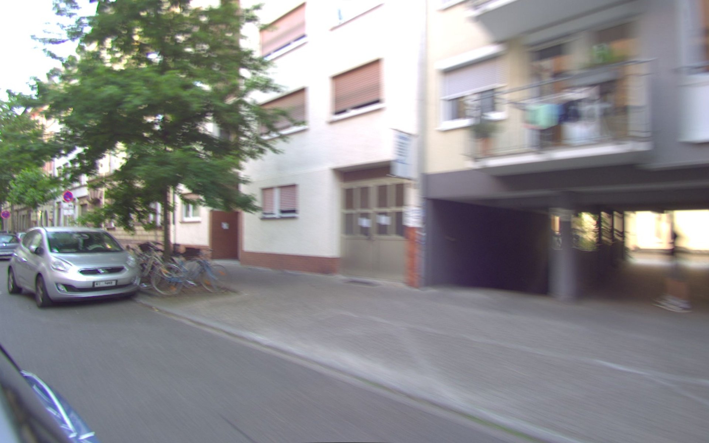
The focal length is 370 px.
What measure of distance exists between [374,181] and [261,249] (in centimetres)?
530

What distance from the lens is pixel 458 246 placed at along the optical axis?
9918 mm

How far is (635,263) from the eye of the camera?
15.2 meters

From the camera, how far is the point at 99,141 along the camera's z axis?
8.79 m

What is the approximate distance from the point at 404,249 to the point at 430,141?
2.73 metres

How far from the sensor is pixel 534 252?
49.9ft

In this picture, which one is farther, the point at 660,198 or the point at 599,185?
the point at 660,198

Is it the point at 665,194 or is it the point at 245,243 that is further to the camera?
the point at 245,243

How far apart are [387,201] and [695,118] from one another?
6.11m

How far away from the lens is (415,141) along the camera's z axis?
8.98 metres

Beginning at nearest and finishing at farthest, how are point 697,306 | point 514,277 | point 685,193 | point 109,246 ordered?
point 697,306 < point 109,246 < point 685,193 < point 514,277

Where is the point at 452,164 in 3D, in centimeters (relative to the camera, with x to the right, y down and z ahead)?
(233, -123, 833)

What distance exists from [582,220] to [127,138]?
28.6m

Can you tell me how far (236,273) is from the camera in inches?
465

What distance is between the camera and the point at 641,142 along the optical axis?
202 inches

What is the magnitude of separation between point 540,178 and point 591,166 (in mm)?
849

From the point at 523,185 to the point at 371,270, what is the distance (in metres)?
4.51

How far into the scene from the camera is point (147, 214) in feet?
37.5

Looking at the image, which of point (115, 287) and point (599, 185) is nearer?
point (599, 185)

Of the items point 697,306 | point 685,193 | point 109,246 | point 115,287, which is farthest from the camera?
point 685,193

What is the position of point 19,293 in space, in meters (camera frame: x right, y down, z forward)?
(-7.88, 1.71, 8.81)

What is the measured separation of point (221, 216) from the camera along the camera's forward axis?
1604cm

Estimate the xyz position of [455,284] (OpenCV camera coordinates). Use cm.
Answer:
(278, 162, 965)
